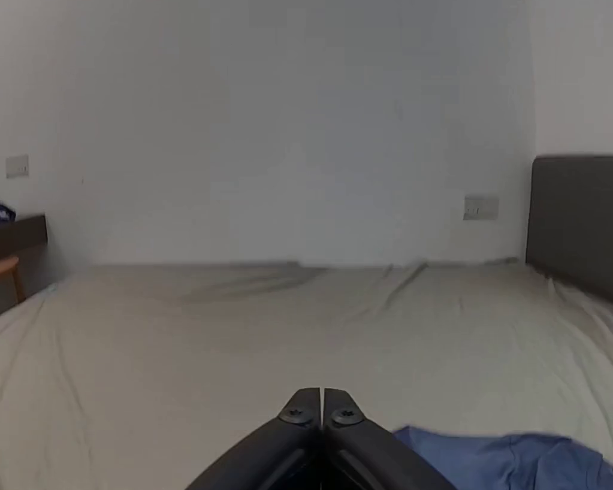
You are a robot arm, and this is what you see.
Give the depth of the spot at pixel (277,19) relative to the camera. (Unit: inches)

Approximately 46.7 in

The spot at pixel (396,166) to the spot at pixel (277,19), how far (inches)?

Approximately 30.8 in

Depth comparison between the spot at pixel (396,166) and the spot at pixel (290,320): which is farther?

The spot at pixel (396,166)

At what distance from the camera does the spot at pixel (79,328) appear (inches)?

Approximately 30.4 in

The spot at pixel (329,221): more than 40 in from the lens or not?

Yes

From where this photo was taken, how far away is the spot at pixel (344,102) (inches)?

Approximately 49.6 in

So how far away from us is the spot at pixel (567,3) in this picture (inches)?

Approximately 34.7 in

